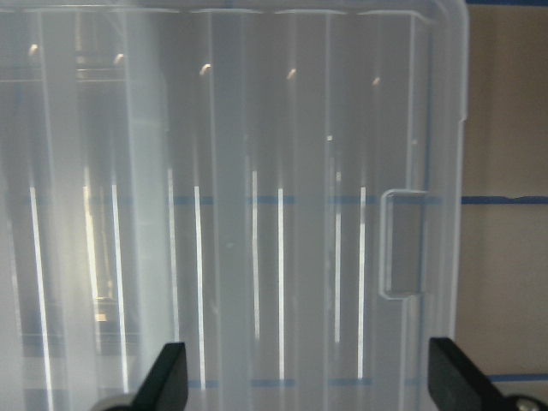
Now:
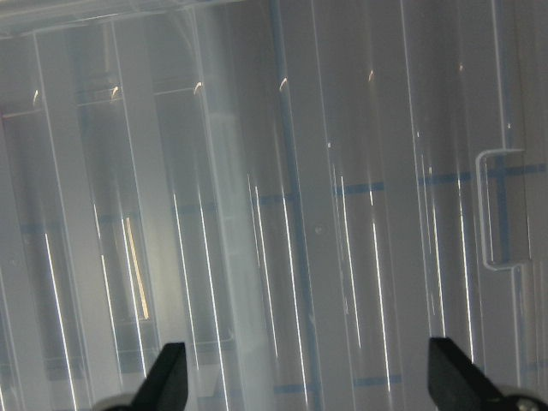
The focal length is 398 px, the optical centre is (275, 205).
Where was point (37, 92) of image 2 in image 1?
out of view
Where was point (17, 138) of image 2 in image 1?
out of view
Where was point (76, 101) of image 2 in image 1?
[12, 77]
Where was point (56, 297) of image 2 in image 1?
out of view
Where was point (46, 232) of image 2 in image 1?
out of view
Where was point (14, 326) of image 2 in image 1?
out of view
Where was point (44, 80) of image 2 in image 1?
out of view
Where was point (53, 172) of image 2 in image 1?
out of view
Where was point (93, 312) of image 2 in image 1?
out of view
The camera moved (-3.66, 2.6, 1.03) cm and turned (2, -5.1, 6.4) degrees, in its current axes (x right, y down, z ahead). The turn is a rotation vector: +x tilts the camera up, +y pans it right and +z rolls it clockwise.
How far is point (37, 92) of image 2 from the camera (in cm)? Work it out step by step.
In image 1: out of view, so can't triangulate
Depth by eye ≈ 47.6 cm
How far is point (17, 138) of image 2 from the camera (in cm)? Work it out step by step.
In image 1: out of view, so can't triangulate
Depth by eye ≈ 48.3 cm
